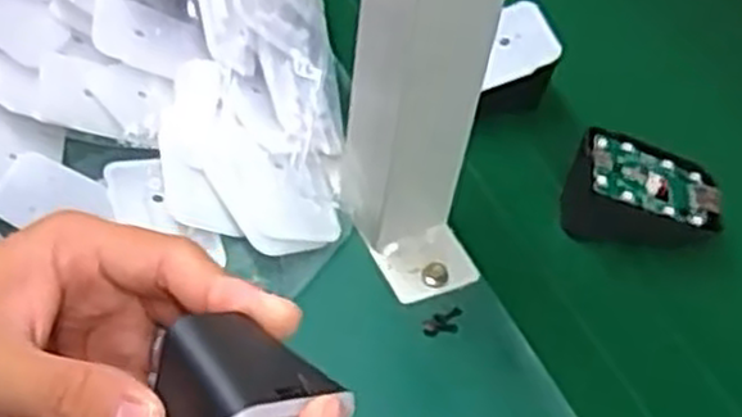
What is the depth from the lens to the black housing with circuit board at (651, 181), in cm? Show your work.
Opposite edges: (561, 192), (721, 192)
Real span across the line of sight ≈ 7.4 cm
Apparent span = 721 − 561 = 160 px
Focal length ≈ 940 px
Depth = focal length × real span / apparent span = 940 × 7.4 / 160 = 43.5 cm
